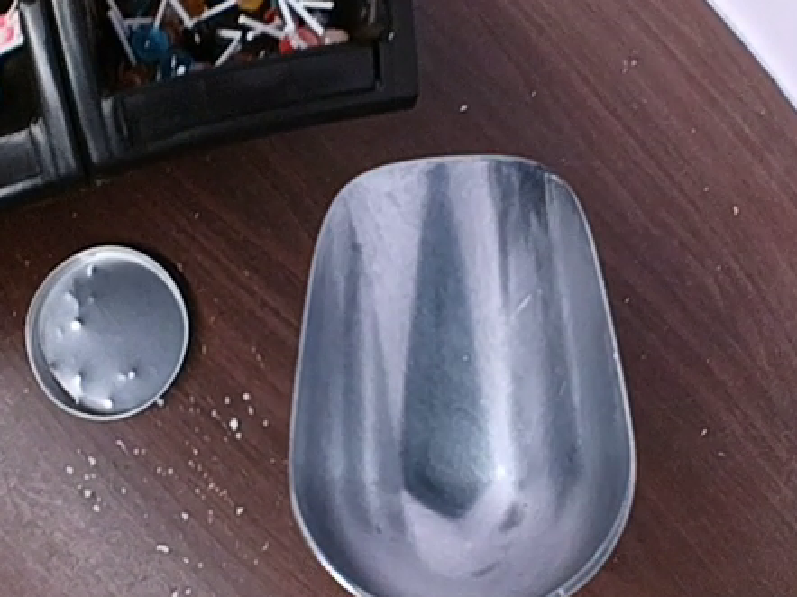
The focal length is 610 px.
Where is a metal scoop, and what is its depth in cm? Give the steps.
Position in the image: (466, 448)
Endpoints: (291, 461), (633, 461)
Span in the image = 633 - 291 = 342 px
Real span: about 6.0 cm
Depth = focal length * real span / span in the image = 610 * 6.0 / 342 = 10.7 cm
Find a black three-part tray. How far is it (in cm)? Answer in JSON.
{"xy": [69, 127], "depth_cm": 15.8}
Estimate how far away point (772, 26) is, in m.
0.46
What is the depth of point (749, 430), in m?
0.41
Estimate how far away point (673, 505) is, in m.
0.38
